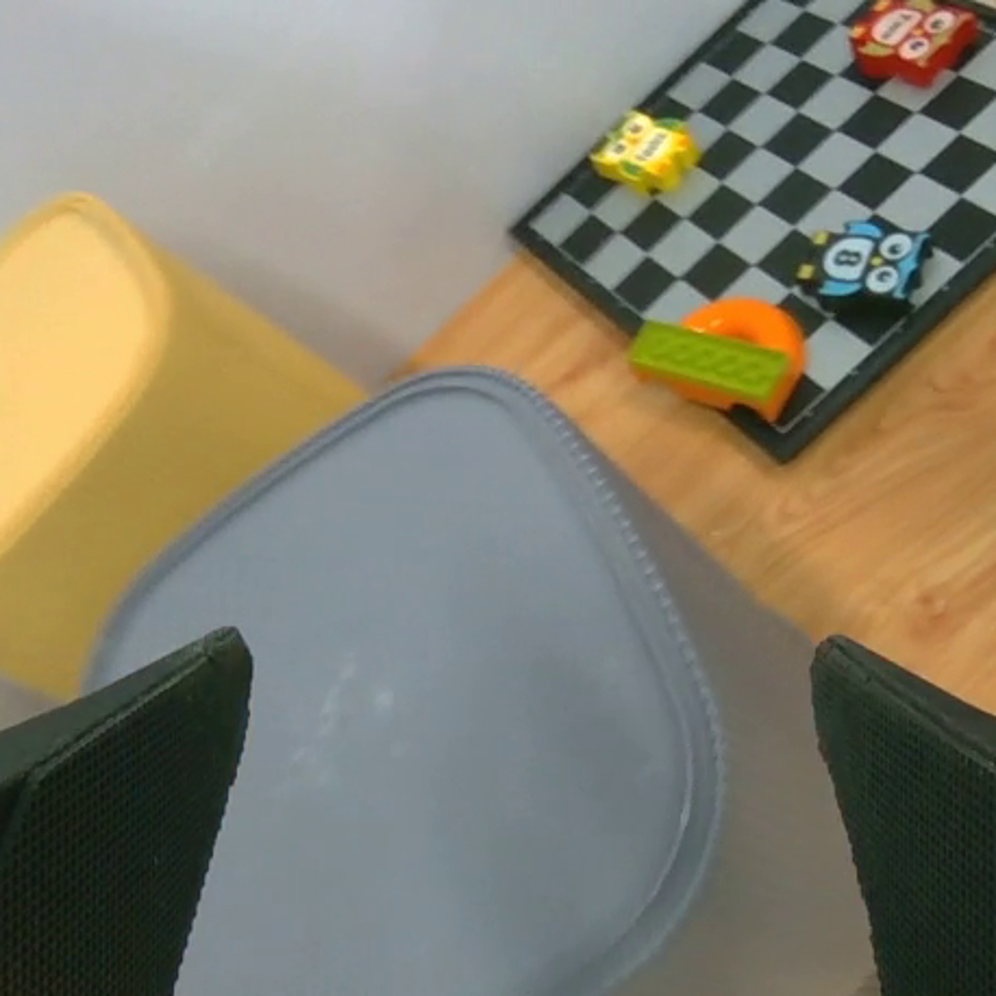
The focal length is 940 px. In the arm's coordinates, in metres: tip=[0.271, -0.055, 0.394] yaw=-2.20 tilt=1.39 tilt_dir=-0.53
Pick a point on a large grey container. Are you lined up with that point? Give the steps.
Large grey container: pixel (531, 853)
Going straight down, the gripper lands at: (712, 774)
Offset right in the picture ≈ -0.047 m
Offset up in the picture ≈ -0.015 m
Picture right, in the arm's axes = (cos(yaw), sin(yaw)) = (cos(-2.20), sin(-2.20)) = (-0.589, -0.808)
Picture up, in the arm's axes = (-sin(yaw), cos(yaw)) = (0.808, -0.589)
Move = offset right · picture right + offset up · picture up = -0.047 · (-0.589, -0.808) + (-0.015) · (0.808, -0.589) = (0.016, 0.047) m
Target = tip + move = (0.271, -0.055) + (0.016, 0.047) = (0.287, -0.008) m
Length of the move = √(0.016² + 0.047²) = 0.050 m
Lined up (within 0.02 m)? 0.050 ≥ 0.02, so no
